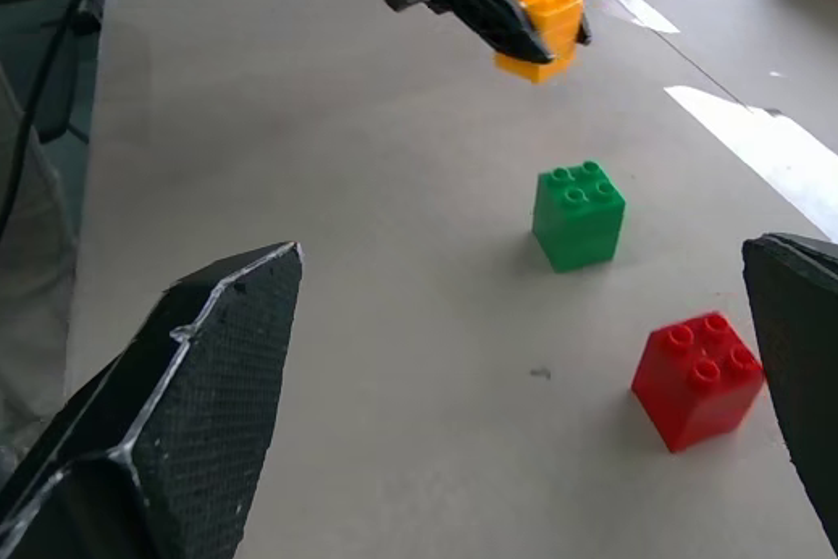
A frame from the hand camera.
### Suppose the gripper picks items starting from the bottom of the frame and working up. Which of the red cube located at [696, 386] or the studded green cube located at [578, 209] does it pick second?
the studded green cube

### Which side edge, right or left, would the red cube located at [696, 386] leave the frame through if it took the shortest horizontal path out?
right

